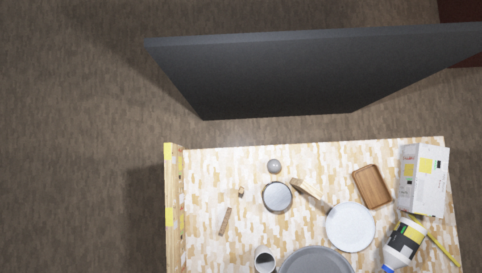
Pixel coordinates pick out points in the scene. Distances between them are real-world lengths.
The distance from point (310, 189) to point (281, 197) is 12.8 centimetres.
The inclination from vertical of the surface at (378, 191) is 90 degrees.
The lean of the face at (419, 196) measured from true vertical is 90 degrees.
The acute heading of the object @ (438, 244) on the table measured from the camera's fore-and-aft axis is 45 degrees.
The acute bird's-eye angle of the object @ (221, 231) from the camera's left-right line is 70 degrees.
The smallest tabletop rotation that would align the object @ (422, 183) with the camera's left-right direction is 80 degrees.
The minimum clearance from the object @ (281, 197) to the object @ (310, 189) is 1.1 centimetres.
